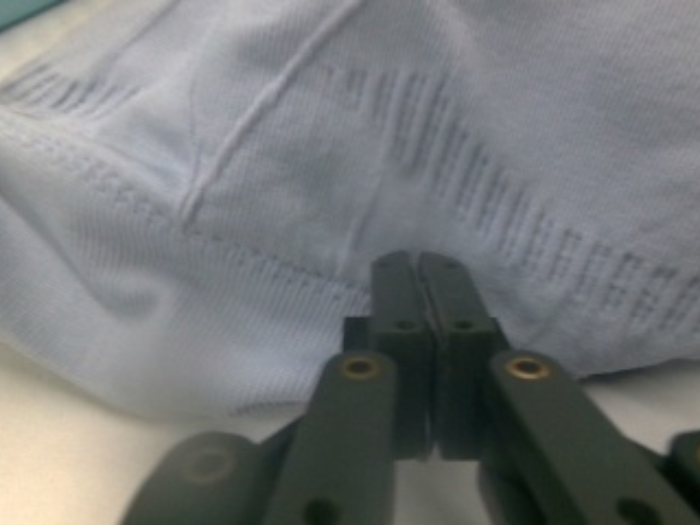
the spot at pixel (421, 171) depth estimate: 0.09 m
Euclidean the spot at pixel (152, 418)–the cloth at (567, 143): 0.10 m
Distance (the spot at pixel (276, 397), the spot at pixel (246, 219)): 0.04 m
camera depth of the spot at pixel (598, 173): 0.09 m
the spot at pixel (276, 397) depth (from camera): 0.10 m
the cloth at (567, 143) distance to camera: 0.09 m
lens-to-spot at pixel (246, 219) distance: 0.10 m
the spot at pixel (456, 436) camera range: 0.08 m
